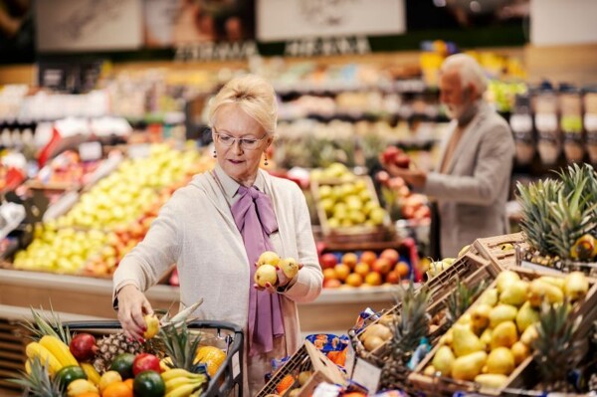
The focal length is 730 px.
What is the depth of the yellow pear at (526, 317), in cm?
184.4
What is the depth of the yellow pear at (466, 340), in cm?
182.2
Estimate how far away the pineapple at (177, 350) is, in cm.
207.6
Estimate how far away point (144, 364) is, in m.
2.008
